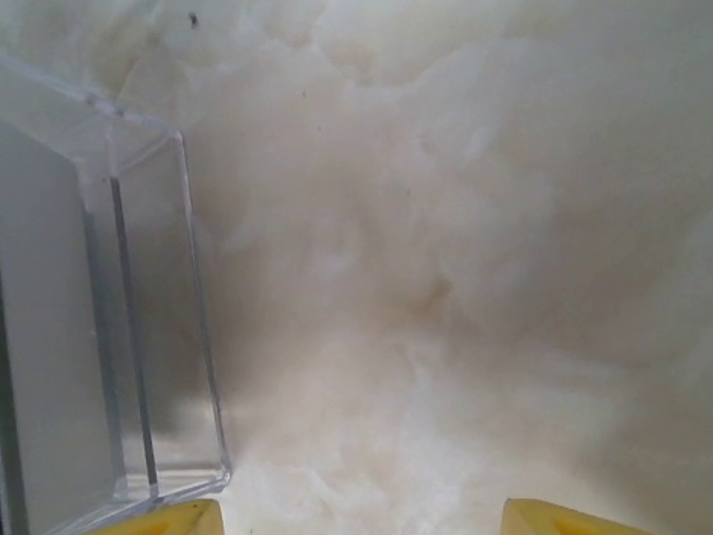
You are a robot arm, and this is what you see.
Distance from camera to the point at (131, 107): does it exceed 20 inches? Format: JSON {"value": false}
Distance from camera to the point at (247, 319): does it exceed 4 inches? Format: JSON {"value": true}
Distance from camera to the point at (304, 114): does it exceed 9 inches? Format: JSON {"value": false}
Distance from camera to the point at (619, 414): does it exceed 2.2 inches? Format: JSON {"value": true}
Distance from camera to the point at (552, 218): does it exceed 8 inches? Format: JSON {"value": false}
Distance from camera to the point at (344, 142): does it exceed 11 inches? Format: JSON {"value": false}
